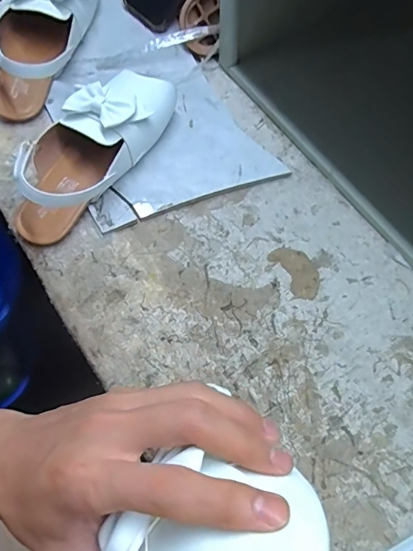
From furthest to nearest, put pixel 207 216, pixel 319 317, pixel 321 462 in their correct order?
pixel 207 216, pixel 319 317, pixel 321 462

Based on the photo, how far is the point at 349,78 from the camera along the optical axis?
518mm

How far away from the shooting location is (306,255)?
1.417 ft

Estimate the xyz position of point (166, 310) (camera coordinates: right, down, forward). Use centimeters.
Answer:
(-3.8, 3.3, 40.8)

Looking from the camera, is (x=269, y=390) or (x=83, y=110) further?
(x=83, y=110)

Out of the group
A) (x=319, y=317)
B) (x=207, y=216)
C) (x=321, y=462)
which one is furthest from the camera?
(x=207, y=216)

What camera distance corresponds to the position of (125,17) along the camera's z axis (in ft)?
1.838

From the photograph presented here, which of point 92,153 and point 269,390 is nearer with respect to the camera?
point 269,390

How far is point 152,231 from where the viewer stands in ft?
1.456

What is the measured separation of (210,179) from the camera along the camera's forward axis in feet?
1.498

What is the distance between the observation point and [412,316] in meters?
0.405

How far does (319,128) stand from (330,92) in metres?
0.049

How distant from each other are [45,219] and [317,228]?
0.888ft

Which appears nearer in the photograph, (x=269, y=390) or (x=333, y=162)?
(x=269, y=390)

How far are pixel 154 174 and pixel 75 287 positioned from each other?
0.467ft

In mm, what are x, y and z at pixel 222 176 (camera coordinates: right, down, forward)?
(16, -101, 457)

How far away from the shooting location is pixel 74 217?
43.6 centimetres

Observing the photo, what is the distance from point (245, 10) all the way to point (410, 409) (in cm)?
42.3

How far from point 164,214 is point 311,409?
23.5cm

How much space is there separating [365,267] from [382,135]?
174 millimetres

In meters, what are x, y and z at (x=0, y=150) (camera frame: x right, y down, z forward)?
(-0.222, -0.134, 0.478)

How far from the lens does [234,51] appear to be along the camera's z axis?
49.8 cm

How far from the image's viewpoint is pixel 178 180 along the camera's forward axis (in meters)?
0.456
